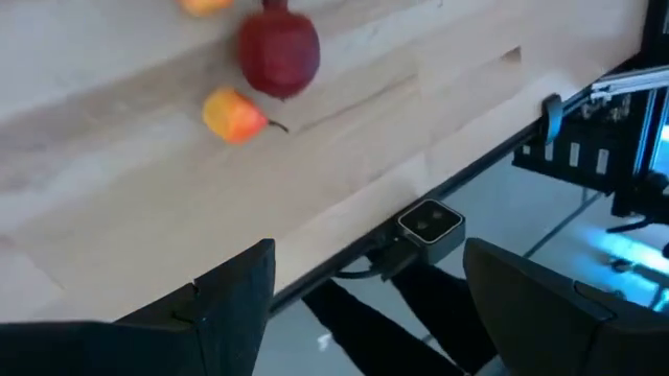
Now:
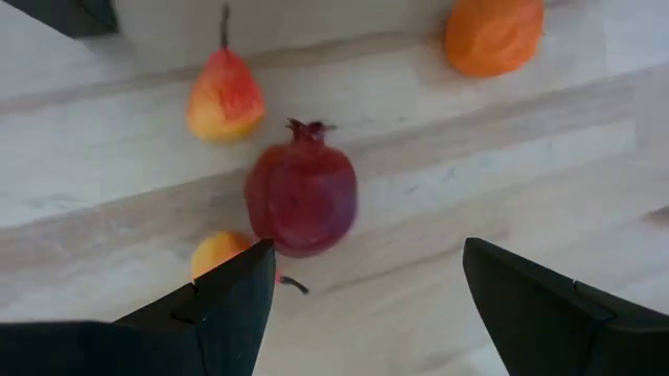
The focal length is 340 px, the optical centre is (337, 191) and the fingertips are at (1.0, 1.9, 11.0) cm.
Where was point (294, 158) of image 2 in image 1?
[271, 19]
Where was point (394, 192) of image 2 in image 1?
[337, 50]
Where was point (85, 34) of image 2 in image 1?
out of view
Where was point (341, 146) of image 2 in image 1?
[301, 9]
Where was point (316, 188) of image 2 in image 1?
[293, 41]
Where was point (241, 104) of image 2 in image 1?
out of view
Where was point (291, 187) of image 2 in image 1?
[274, 43]
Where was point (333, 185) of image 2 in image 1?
[304, 39]
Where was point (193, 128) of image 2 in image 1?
[183, 2]
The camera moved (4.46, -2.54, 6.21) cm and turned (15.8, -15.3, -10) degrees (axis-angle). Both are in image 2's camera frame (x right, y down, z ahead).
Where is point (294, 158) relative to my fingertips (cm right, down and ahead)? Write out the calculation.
In image 1: (271, 19)
Lens distortion: small
With the camera's turn undone = (271, 19) rotated by (-15.8, 15.3, 10) degrees = (385, 125)
Parallax in x = 385 − 294 = 91 px
Pixels from centre = 385 − 337 = 48 px
Depth = (focal length × move right − pixels from centre × move ahead) / parallax = (340 × 4.46 − 48 × 6.21) / 91 = (1516.4 − 298.08) / 91 = 1218.32 / 91 = 13.4 cm
Right of the camera = (x − centre x) × depth / focal length = (294 − 337) × 13.4 / 340 = -1.7 cm
Down from the camera = (y − centre y) × depth / focal length = (158 − 191) × 13.4 / 340 = -1.3 cm
From the fingertips = (right, down, depth) − fingertips = (-1.7, -1.3, 13.4) − (1.0, 1.9, 11.0) = (-2.7, -3.2, 2.4) cm
Between the fingers? no
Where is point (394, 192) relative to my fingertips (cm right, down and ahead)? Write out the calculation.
In image 1: (337, 50)
Lens distortion: small
With the camera's turn undone = (337, 50) rotated by (-15.8, 15.3, 10) degrees = (443, 157)
Parallax in x = 443 − 394 = 49 px
Pixels from centre = 443 − 337 = 106 px
Depth = (focal length × move right − pixels from centre × move ahead) / parallax = (340 × 4.46 − 106 × 6.21) / 49 = (1516.4 − 658.26) / 49 = 858.14 / 49 = 17.5 cm
Right of the camera = (x − centre x) × depth / focal length = (394 − 337) × 17.5 / 340 = 2.9 cm
Down from the camera = (y − centre y) × depth / focal length = (192 − 191) × 17.5 / 340 = 0.1 cm
From the fingertips = (right, down, depth) − fingertips = (2.9, 0.1, 17.5) − (1.0, 1.9, 11.0) = (1.9, -1.8, 6.5) cm
Between the fingers? no
